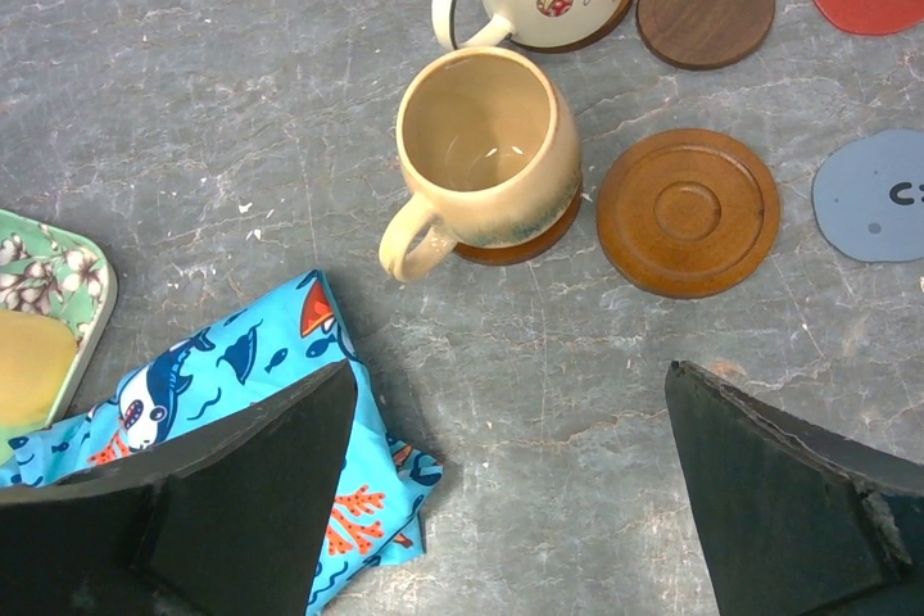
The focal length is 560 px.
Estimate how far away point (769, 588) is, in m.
0.090
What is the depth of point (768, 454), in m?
0.090
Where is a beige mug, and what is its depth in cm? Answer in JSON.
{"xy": [487, 148], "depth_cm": 35.4}
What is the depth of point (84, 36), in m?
0.478
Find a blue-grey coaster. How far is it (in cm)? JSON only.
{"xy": [888, 195], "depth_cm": 32.8}
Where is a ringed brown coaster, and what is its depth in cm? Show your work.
Pixel: (688, 212)
Edges: (598, 213), (780, 213)
Span in pixels = 780 - 598 = 182 px
True span: about 10.8 cm
Distance = focal length * true span / span in pixels = 560 * 10.8 / 182 = 33.2 cm
